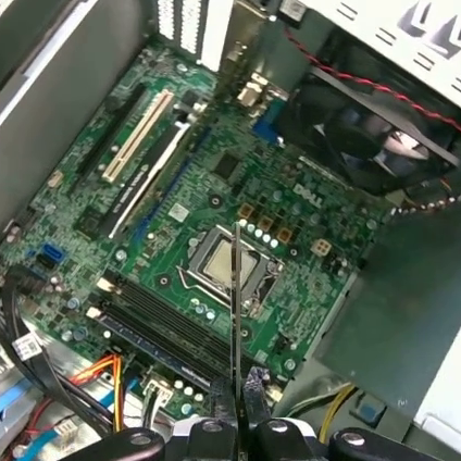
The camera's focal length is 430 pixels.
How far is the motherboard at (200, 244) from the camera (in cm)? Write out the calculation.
Physical size ≈ 24.8 cm
Edge pixels: (71, 148), (321, 334)
Size in the image = sqrt((321 - 71)^2 + (334 - 148)^2) = 312 px
Depth = focal length * physical size / size in the image = 430 * 24.8 / 312 = 34.2 cm
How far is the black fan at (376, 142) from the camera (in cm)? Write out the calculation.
Physical size ≈ 9.8 cm
Edge pixels: (292, 98), (440, 175)
Size in the image = sqrt((440 - 292)^2 + (175 - 98)^2) = 167 px
Depth = focal length * physical size / size in the image = 430 * 9.8 / 167 = 25.2 cm
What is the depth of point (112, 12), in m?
0.279
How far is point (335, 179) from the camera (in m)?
0.356
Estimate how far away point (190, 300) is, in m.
0.336
